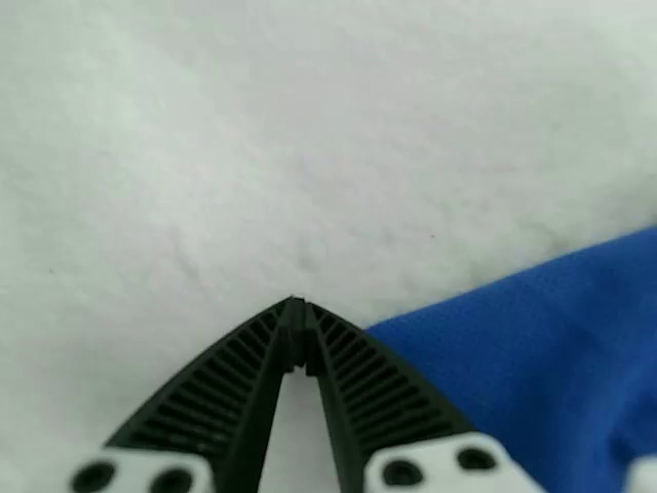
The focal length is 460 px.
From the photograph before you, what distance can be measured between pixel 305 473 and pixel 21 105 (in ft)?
0.401

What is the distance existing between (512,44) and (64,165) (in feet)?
0.373

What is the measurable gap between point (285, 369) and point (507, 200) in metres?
0.070

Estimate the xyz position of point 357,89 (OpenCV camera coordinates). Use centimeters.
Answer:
(0.7, -3.8, 11.2)

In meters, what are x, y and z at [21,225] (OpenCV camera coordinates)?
(-0.080, -0.005, 0.121)

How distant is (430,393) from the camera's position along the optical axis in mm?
92

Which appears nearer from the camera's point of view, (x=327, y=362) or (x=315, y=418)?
(x=327, y=362)

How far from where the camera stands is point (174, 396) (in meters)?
0.093

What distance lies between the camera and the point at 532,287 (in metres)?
0.117

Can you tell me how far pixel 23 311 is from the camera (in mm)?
125

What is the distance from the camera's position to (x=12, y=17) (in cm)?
11.2

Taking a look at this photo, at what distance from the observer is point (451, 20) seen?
109 mm

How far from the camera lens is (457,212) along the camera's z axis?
4.57 inches

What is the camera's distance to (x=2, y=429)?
13.2 cm

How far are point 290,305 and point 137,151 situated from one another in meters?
0.055

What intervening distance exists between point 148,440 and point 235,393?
0.018 metres

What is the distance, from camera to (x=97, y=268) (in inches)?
4.81

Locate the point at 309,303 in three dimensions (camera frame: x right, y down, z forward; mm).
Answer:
(-5, 15, 121)

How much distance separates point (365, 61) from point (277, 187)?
37 millimetres
